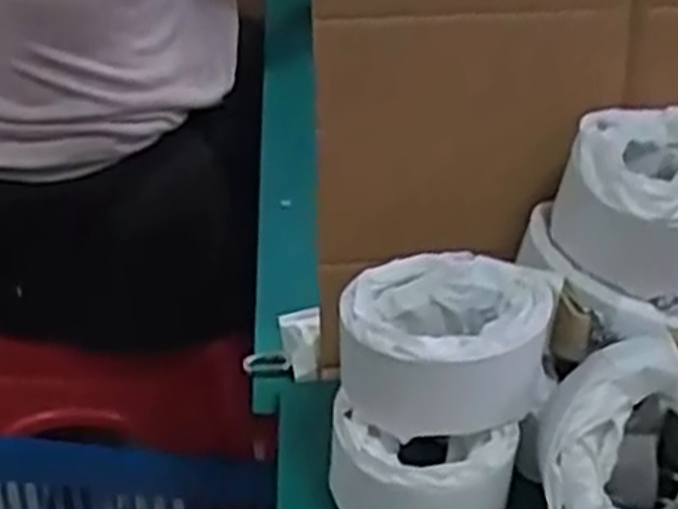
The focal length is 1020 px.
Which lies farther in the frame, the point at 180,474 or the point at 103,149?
the point at 180,474

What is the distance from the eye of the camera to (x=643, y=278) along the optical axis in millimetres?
484

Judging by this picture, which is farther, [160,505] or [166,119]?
[160,505]

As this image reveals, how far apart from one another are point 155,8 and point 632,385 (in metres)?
0.556

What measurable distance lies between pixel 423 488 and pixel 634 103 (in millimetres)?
242

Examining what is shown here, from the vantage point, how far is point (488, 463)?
45.0 cm

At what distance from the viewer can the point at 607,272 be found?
19.34 inches

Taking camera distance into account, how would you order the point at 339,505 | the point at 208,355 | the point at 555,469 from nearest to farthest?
the point at 555,469
the point at 339,505
the point at 208,355

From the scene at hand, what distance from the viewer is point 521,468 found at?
1.649ft

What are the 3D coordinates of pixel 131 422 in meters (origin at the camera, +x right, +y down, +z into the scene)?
(-0.212, 0.171, 1.040)

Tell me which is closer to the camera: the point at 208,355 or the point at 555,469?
the point at 555,469

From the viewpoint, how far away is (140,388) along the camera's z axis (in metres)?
1.022

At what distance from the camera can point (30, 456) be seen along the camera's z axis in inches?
39.19

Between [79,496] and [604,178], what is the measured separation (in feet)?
2.397

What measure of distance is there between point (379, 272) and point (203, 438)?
0.578m

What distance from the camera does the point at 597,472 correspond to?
1.445 feet

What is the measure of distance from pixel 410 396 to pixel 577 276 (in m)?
0.106

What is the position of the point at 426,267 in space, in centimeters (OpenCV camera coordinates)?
(4.3, 0.7, 50.0)

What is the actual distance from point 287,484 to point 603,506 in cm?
15.9

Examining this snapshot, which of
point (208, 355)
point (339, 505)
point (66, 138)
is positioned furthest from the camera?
point (208, 355)

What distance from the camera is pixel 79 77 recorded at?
85.8cm

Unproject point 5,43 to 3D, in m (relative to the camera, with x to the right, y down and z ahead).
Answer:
(-0.290, -0.183, 0.879)

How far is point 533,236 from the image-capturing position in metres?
0.512
